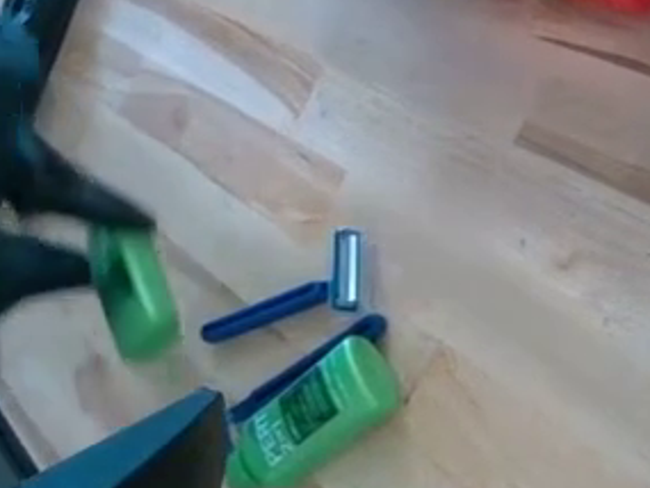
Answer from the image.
what depth is the spot at <215, 192> at
I need it in meters.

0.432

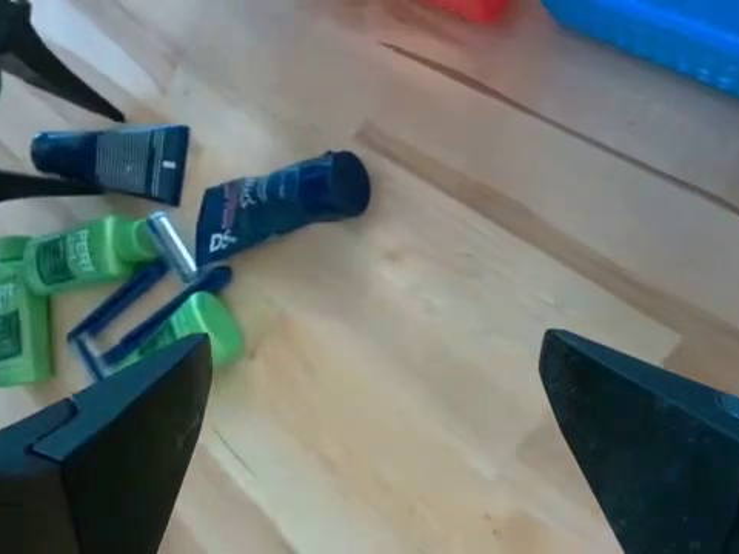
what depth is the spot at <482, 420> at
I need it in meters.

0.206

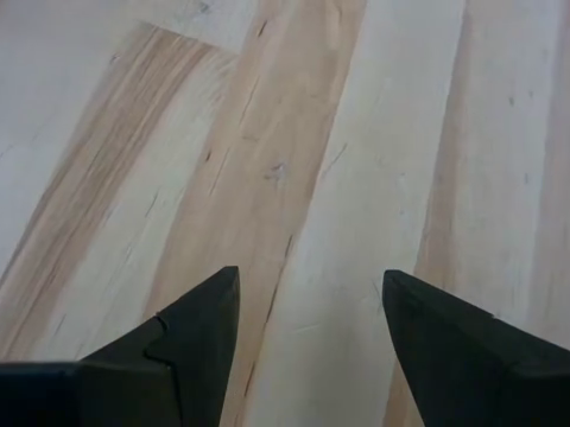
what depth is the spot at <233, 263> at
I need it in meters.

0.142

